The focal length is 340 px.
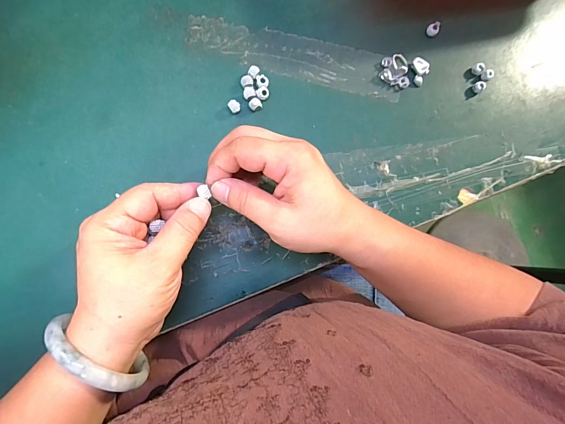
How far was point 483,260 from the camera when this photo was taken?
267mm

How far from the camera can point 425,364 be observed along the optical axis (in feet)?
0.560

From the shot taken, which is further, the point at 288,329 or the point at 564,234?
the point at 564,234

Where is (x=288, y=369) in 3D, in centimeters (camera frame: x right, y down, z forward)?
(0.3, 8.6, 18.2)

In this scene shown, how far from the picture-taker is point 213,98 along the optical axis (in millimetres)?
292

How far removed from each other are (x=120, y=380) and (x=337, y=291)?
8.74 inches

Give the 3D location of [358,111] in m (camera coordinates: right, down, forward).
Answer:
(0.069, -0.092, 0.308)

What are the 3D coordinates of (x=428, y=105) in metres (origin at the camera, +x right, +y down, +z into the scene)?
(0.138, -0.100, 0.318)

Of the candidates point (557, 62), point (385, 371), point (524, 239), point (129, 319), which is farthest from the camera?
point (524, 239)

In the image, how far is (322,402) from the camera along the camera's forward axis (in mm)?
162

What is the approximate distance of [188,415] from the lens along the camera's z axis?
0.547 ft

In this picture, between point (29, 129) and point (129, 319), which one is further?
point (29, 129)

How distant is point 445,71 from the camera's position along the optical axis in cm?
32.0

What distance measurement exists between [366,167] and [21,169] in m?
0.284

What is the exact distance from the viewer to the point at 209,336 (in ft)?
0.882

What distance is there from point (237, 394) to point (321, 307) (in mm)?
92

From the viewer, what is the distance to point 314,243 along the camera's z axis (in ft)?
0.713

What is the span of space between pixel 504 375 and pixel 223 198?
0.184m

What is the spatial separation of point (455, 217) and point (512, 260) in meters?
0.225

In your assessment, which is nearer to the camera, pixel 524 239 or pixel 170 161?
pixel 170 161

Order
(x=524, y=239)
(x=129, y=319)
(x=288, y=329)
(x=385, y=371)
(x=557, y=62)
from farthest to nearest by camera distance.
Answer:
(x=524, y=239) → (x=557, y=62) → (x=288, y=329) → (x=129, y=319) → (x=385, y=371)

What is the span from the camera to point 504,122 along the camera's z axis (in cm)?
32.3
